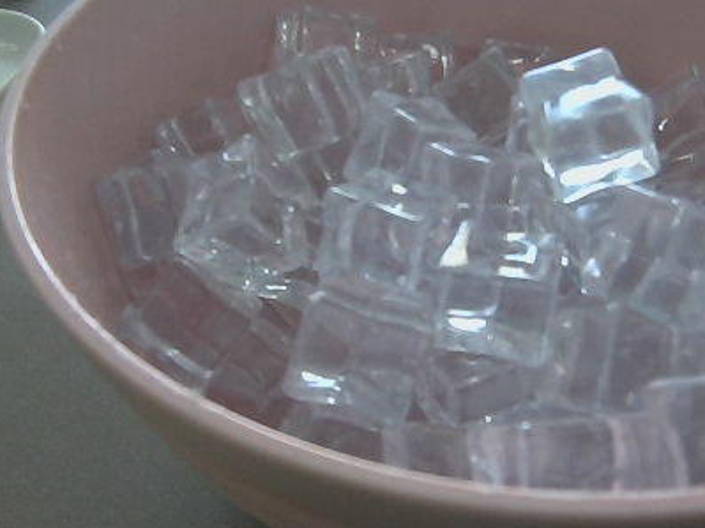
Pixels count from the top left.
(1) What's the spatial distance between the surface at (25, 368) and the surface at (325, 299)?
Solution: 0.124 m
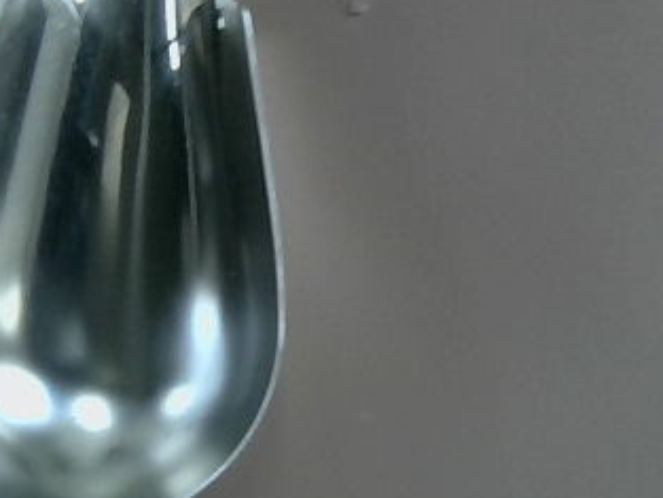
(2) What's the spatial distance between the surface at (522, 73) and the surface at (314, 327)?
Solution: 0.091 m
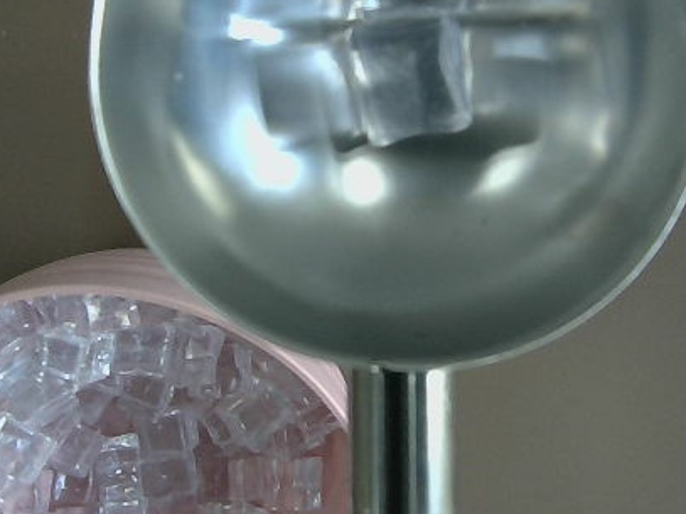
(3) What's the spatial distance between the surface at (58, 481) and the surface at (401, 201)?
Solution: 0.282 m
